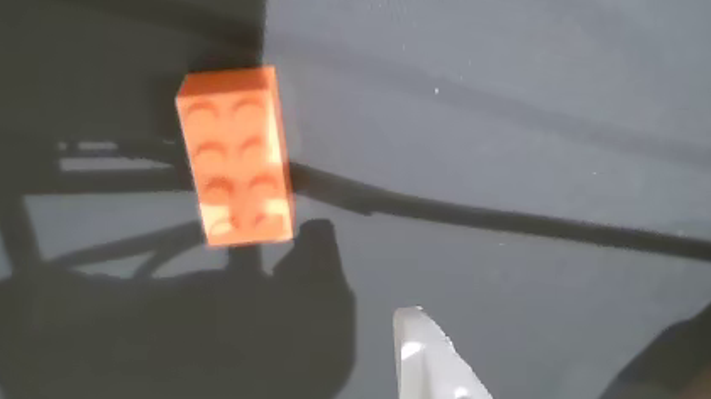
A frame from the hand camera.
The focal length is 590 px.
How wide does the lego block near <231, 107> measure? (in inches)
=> 0.7 inches
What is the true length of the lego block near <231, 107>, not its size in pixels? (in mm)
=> 33 millimetres
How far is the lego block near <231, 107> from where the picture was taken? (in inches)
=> 4.2 inches
